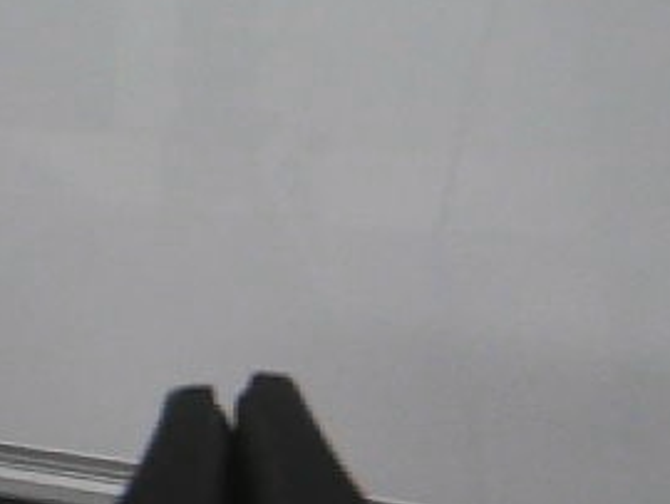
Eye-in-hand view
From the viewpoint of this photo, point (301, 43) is 32 cm away.
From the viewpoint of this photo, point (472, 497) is 37 cm away.
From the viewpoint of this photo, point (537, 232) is 33 cm away.
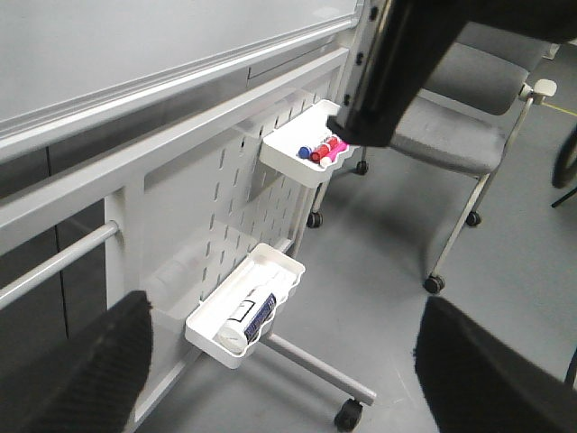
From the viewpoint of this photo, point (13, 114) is 22 cm away.
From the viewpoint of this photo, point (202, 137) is 38 cm away.
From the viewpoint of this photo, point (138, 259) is 37 cm away.
